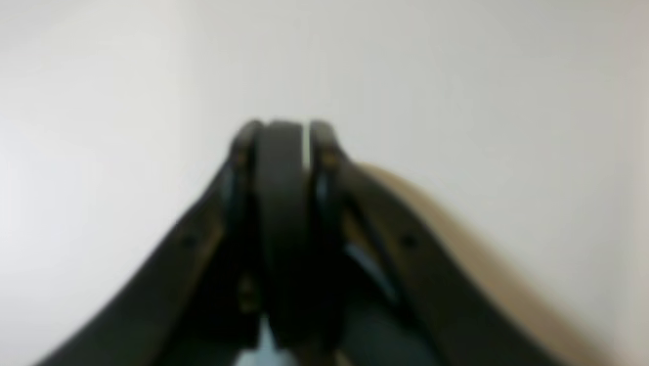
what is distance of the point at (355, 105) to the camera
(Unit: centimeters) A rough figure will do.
13 cm.

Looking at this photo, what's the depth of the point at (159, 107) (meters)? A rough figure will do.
0.13 m.

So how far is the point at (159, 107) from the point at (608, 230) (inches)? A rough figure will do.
4 in.

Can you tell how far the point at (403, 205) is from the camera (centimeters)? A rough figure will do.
9 cm.

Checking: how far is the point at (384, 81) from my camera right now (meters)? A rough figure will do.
0.13 m.

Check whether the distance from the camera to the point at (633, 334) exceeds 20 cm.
No.

